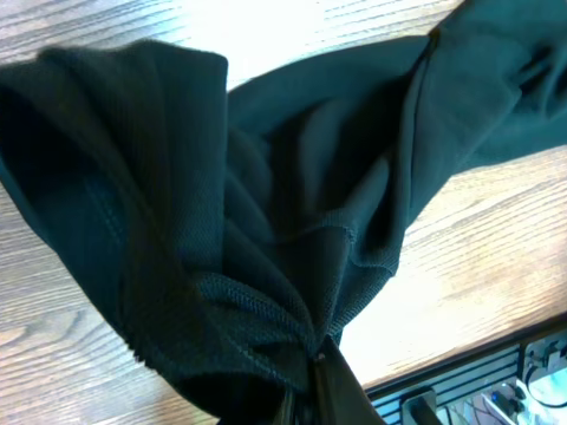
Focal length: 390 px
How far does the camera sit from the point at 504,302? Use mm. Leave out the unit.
463
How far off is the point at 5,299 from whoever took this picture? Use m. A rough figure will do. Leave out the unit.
0.31
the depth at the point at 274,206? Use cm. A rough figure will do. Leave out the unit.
31
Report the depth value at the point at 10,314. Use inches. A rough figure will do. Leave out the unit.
12
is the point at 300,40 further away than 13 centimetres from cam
yes
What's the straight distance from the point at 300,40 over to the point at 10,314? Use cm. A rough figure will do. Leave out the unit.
32
